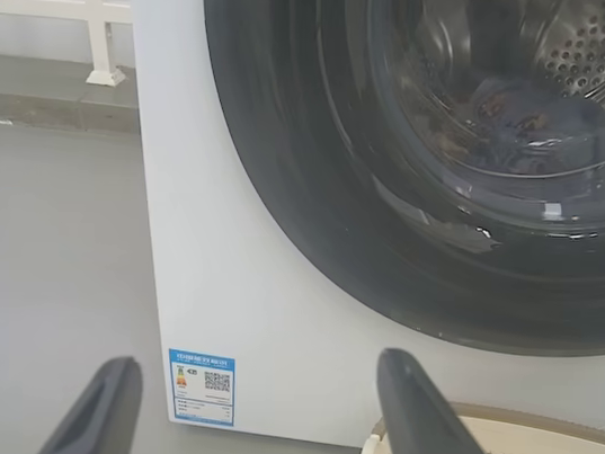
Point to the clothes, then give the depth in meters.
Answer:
(512,117), 0.380 meters

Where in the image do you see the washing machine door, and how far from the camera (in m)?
(285, 136), 0.356 m

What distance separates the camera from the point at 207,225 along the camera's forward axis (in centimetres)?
42.4

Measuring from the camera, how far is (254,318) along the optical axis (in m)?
0.471

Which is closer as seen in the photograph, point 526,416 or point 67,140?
point 526,416

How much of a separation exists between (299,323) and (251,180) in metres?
0.154

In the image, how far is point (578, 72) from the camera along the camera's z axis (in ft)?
1.193

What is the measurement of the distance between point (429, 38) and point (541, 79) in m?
0.079

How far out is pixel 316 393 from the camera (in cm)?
51.6

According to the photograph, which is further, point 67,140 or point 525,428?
point 67,140

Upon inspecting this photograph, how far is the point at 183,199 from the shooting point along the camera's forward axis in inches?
16.30

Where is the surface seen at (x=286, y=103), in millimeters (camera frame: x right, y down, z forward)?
(-10, -77, 349)

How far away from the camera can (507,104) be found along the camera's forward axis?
0.376 m

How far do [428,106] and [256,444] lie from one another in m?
0.390

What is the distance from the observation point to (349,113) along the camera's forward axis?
36.3 cm

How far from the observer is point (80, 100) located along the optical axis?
3.419 feet

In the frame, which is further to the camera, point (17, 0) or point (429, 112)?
point (17, 0)

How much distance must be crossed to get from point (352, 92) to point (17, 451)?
1.601 ft

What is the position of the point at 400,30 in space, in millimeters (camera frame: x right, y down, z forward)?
(61, -122, 353)
